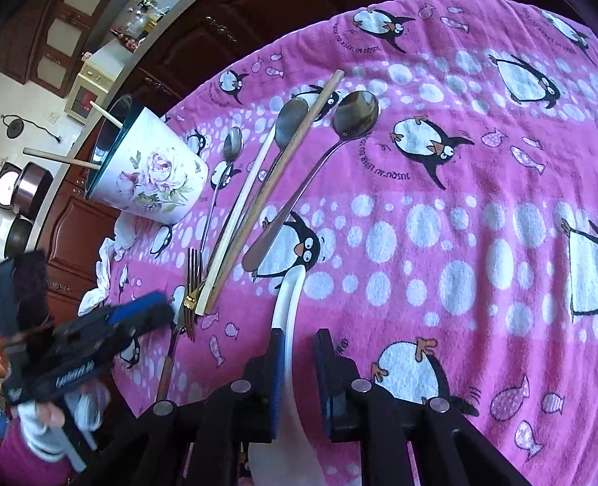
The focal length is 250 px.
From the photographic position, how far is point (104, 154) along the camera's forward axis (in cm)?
24.3

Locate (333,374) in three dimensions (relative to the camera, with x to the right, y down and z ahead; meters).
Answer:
(0.013, 0.048, 0.084)

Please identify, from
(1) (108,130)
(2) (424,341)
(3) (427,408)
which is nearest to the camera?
(3) (427,408)

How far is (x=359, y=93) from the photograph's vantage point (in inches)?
6.39

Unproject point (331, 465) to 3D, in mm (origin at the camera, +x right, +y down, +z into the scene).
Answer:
(17, 106, 88)

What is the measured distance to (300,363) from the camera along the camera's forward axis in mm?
123

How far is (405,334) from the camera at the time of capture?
102mm

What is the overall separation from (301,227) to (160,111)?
1210 millimetres

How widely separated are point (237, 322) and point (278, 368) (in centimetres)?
7.8

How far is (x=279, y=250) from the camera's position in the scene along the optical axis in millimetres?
164

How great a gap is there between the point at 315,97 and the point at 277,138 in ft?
0.18

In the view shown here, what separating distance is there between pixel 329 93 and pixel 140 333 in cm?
25.4

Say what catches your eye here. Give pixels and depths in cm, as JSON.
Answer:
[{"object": "floral cup", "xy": [156, 178], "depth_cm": 22.1}, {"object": "fork", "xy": [194, 277], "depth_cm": 20.4}, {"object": "chopsticks", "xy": [251, 211], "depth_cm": 19.1}, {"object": "pink penguin cloth", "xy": [457, 227], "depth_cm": 10.7}, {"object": "white spoon", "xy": [288, 310], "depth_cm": 13.8}]

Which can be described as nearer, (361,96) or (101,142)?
(361,96)

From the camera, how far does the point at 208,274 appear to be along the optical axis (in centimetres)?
19.1

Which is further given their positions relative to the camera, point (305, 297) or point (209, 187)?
point (209, 187)

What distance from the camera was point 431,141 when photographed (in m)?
0.14

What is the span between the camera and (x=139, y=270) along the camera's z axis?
0.932ft
